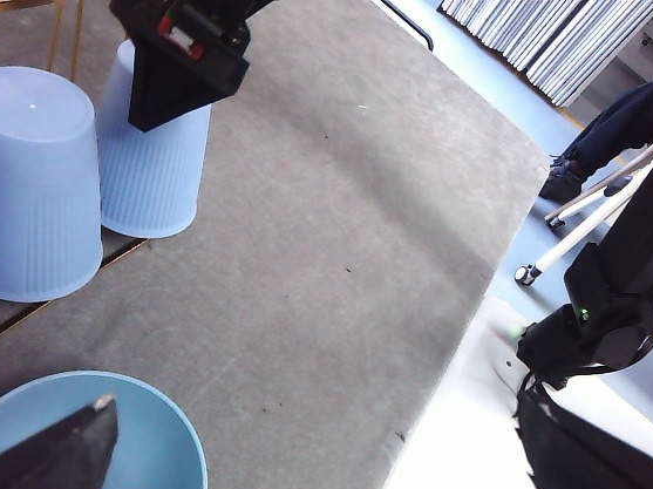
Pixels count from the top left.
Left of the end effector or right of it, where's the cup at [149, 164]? left
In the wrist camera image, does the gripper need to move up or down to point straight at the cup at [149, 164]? up
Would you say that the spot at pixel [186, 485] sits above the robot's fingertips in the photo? no
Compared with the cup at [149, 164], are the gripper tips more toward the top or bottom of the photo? bottom
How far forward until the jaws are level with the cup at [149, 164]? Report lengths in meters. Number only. 0.232
